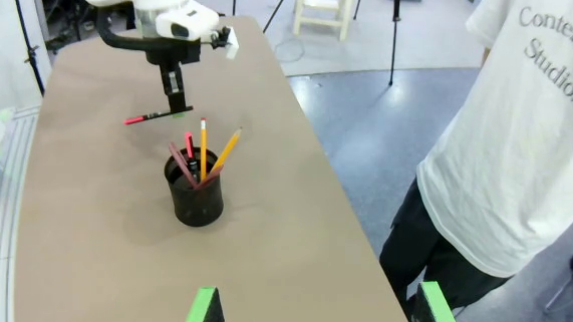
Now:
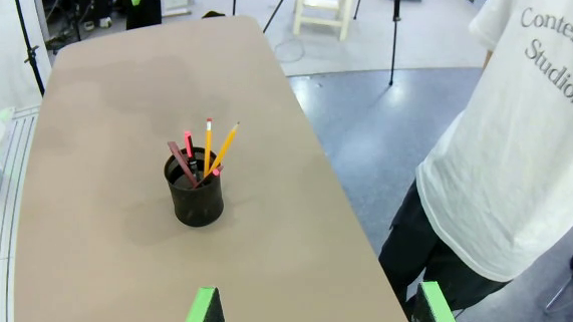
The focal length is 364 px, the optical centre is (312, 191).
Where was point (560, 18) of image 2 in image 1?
[559, 18]
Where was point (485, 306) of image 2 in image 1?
[485, 305]
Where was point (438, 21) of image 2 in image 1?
[437, 21]
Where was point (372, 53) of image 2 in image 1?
[372, 53]
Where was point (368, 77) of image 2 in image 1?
[368, 77]
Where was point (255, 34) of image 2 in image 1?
[255, 34]
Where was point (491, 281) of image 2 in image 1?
[492, 277]
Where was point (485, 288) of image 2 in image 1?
[486, 285]
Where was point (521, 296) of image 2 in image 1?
[520, 296]
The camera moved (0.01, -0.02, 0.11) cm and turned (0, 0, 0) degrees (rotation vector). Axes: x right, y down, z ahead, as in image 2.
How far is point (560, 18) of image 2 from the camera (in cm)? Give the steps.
Match in image 1: (559, 18)
Lens distortion: too large to triangulate
Depth by eye ~ 38.3 cm
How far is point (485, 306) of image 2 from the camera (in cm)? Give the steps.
Match in image 1: (485, 305)
Lens distortion: too large to triangulate
Depth by eye ~ 154.9 cm
